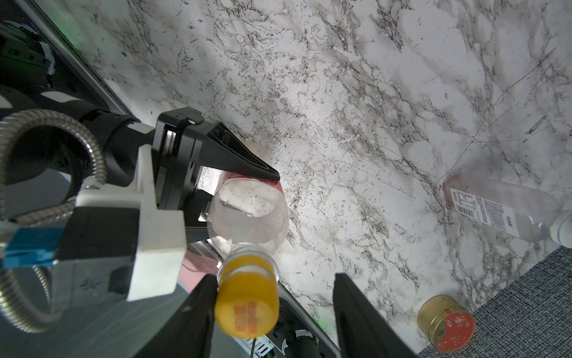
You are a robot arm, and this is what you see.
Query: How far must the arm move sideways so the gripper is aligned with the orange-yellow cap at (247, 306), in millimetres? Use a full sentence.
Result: The left/right gap between the gripper fingers and the orange-yellow cap at (247, 306) measures 14 mm to the left.
